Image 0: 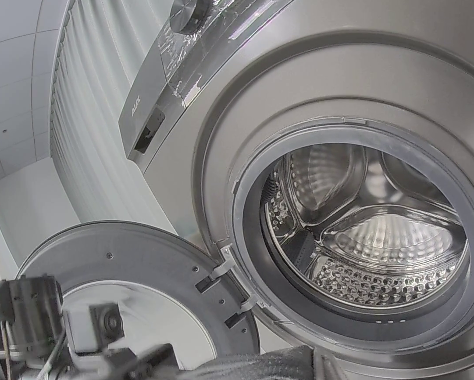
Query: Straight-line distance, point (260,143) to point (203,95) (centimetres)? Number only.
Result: 8.9
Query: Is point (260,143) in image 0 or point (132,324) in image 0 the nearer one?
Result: point (260,143) in image 0
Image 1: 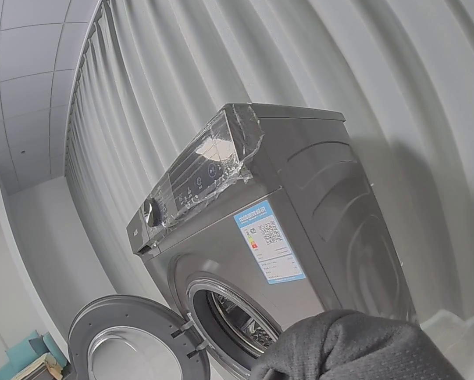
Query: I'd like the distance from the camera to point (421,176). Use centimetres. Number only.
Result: 53.5
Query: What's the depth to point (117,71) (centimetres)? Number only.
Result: 159.0
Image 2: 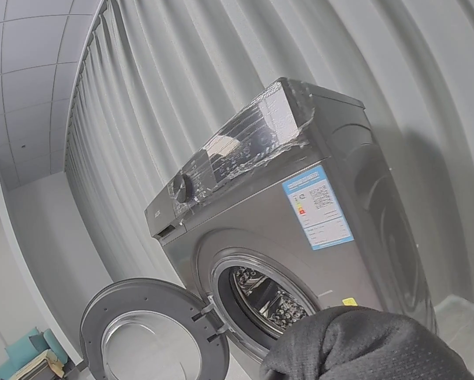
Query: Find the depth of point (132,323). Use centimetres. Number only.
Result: 56.4
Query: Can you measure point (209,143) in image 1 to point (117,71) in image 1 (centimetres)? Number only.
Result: 174.0
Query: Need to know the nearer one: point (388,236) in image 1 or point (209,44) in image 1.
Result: point (388,236) in image 1
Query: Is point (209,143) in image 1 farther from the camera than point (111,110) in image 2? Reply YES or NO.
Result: NO
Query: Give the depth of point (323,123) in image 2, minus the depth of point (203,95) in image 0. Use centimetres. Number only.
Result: 4.5
